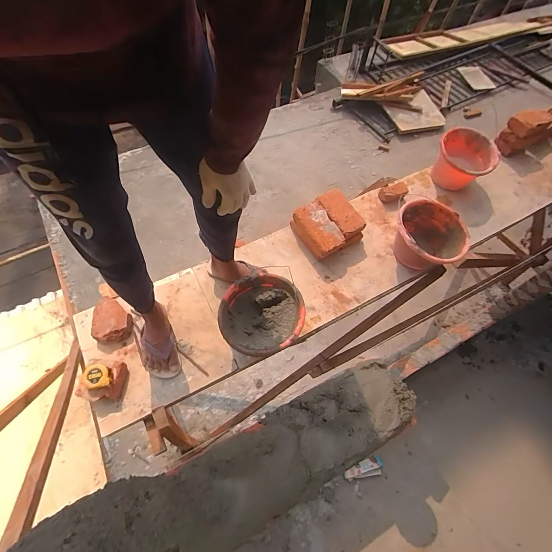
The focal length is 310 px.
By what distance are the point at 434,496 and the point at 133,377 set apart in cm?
185.7

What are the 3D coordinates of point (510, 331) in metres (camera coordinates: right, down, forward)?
(1.741, 0.413, 2.316)

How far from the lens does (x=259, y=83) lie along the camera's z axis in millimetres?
395

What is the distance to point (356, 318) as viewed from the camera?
91.90 inches

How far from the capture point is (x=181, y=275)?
3.600ft

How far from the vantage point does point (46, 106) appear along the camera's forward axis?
443 mm

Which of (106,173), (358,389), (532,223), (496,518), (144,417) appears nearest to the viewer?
(358,389)

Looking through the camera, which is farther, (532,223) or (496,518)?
(532,223)

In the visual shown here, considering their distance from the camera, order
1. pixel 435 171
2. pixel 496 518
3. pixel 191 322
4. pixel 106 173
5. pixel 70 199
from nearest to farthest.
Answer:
pixel 70 199
pixel 106 173
pixel 191 322
pixel 435 171
pixel 496 518

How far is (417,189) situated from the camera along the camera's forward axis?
1.363 metres

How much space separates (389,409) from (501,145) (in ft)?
4.939

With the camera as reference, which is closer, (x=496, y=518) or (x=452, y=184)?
(x=452, y=184)

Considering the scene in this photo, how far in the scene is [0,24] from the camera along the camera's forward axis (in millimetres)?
159

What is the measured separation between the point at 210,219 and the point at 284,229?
0.461 metres

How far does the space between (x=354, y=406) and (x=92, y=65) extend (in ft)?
1.964

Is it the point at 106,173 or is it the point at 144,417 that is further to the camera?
the point at 144,417

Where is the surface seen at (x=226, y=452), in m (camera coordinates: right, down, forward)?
(-0.060, 0.214, 0.377)

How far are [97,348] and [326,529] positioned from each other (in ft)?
5.167

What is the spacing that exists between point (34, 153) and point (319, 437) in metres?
0.558

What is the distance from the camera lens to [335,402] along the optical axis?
41.2 centimetres

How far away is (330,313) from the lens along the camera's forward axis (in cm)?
106.6

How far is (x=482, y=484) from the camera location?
1.820 meters

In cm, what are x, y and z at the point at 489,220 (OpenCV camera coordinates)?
(89.2, -23.0, 130.0)
